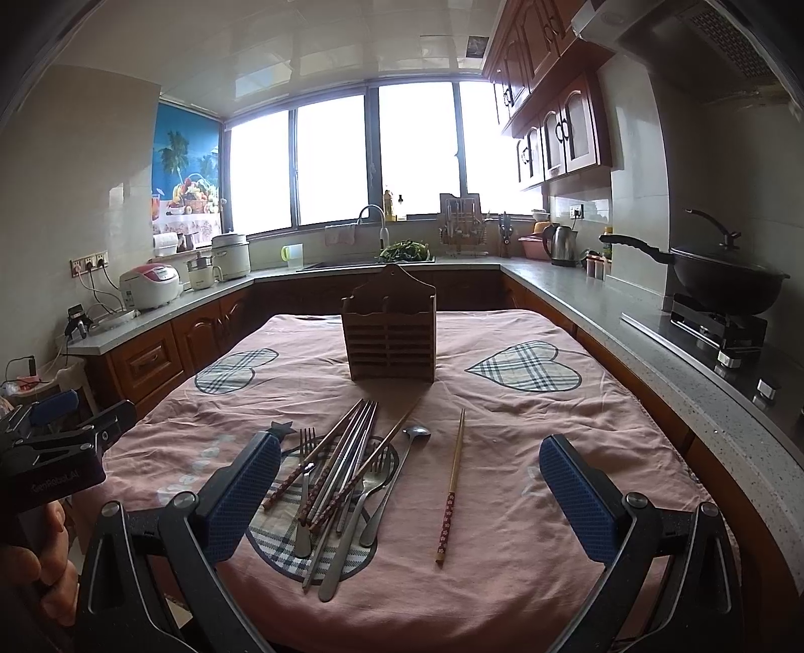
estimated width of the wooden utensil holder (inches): 6
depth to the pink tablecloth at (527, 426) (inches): 14
